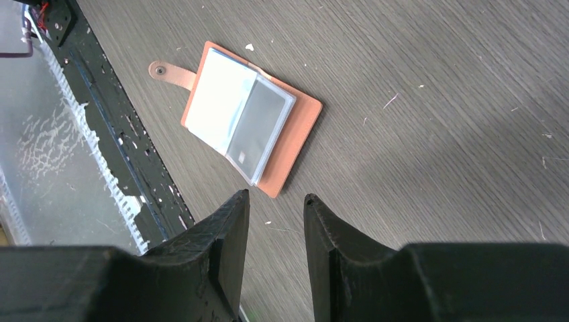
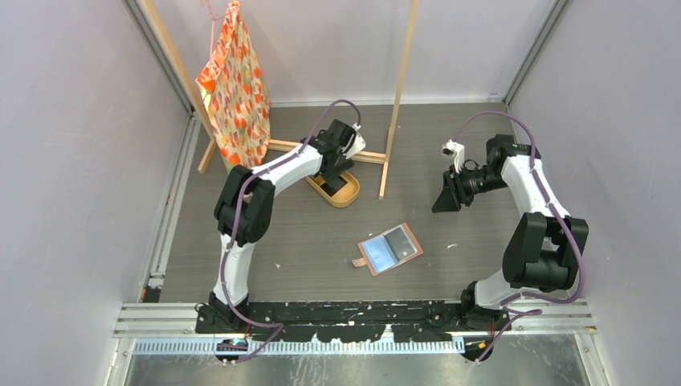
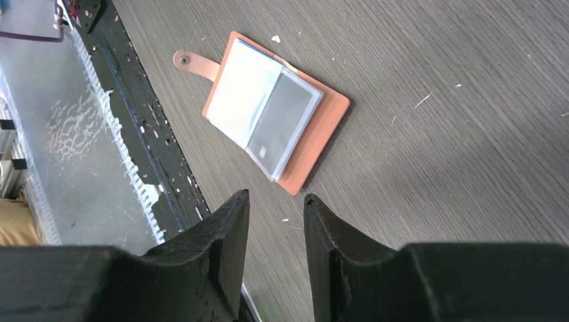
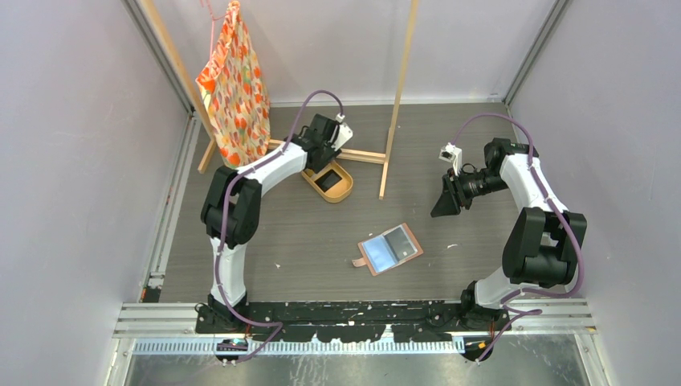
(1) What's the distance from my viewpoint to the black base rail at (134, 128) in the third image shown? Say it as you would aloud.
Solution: Forty-three centimetres.
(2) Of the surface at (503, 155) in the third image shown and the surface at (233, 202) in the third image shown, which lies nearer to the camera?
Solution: The surface at (233, 202) in the third image shown.
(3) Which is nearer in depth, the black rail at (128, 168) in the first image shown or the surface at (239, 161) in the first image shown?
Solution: The surface at (239, 161) in the first image shown.
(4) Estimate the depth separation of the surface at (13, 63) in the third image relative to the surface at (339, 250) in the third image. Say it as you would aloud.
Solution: Sixty-one centimetres.
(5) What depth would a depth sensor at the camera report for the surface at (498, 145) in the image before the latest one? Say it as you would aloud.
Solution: Twenty centimetres.
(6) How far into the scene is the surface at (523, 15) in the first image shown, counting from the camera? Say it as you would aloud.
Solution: Nineteen centimetres.
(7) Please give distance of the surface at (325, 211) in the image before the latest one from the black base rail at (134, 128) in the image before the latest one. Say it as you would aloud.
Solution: Forty centimetres.
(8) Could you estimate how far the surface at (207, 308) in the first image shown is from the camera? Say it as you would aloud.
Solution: Seven centimetres.
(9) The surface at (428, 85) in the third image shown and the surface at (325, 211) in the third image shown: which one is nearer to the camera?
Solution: The surface at (325, 211) in the third image shown.
